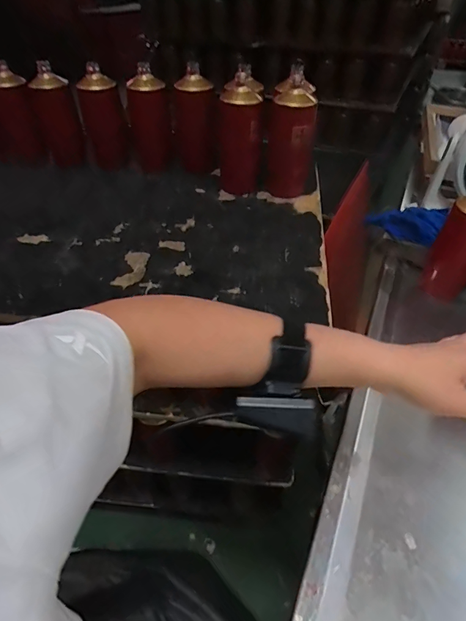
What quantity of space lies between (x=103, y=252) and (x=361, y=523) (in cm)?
51.1

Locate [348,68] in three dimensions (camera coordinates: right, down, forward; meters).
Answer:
(0.442, -0.922, 1.487)

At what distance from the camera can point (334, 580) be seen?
0.367 meters

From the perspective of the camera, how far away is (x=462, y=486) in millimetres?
448

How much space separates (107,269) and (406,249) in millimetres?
557

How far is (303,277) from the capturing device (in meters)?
0.576

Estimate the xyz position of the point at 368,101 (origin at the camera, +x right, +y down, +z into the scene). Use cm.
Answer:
(52.9, -81.5, 152.2)

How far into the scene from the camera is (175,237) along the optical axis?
0.656 metres

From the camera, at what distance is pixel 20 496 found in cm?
16.6

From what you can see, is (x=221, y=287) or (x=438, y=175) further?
(x=438, y=175)

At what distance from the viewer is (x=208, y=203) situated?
29.49 inches

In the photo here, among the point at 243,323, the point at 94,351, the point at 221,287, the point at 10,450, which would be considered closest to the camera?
the point at 10,450

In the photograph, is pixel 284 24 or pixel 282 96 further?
pixel 284 24

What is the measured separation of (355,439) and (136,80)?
2.469 feet

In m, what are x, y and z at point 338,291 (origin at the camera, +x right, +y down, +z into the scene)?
(0.208, -0.037, 0.766)

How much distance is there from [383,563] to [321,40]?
67.71 inches

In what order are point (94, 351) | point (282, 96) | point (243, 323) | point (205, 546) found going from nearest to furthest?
point (94, 351), point (243, 323), point (282, 96), point (205, 546)

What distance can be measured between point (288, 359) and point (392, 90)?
1591 millimetres

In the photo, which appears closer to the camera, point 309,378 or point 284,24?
point 309,378

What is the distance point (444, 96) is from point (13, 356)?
1578mm

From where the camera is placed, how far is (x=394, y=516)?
0.418m

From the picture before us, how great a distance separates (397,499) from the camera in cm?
43.2

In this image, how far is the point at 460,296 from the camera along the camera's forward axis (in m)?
0.712
